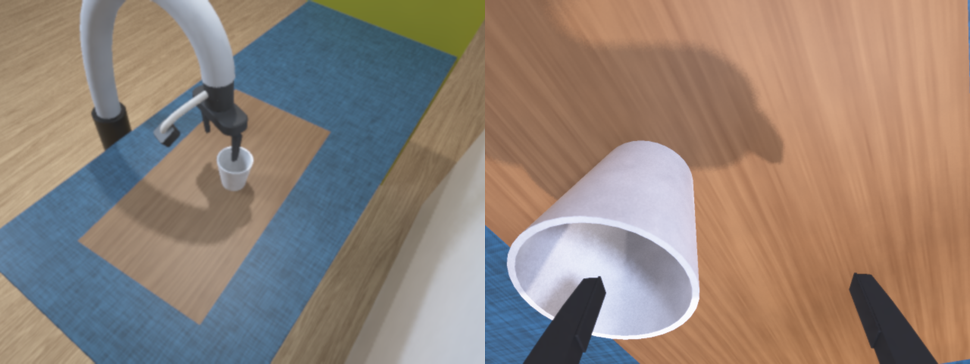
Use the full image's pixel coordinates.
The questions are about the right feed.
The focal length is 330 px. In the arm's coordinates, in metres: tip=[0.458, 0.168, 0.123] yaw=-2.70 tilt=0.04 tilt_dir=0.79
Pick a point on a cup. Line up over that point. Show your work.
Cup: pixel (622, 258)
Going straight down, the gripper lands at: (731, 175)
Offset right in the image ≈ -0.063 m
Offset up in the image ≈ -0.032 m
Image right, in the arm's axes = (cos(yaw), sin(yaw)) = (cos(-2.70), sin(-2.70)) = (-0.904, -0.427)
Image up, in the arm's axes = (-sin(yaw), cos(yaw)) = (0.427, -0.904)
Move = offset right × image right + offset up × image up = -0.063 × (-0.904, -0.427) + (-0.032) × (0.427, -0.904) = (0.043, 0.056) m
New position = tip + move = (0.458, 0.168) + (0.043, 0.056) = (0.501, 0.224) m
Distance to move = √(0.043² + 0.056²) = 0.071 m
Already lined up (within 0.02 m)? 0.071 ≥ 0.02, so no
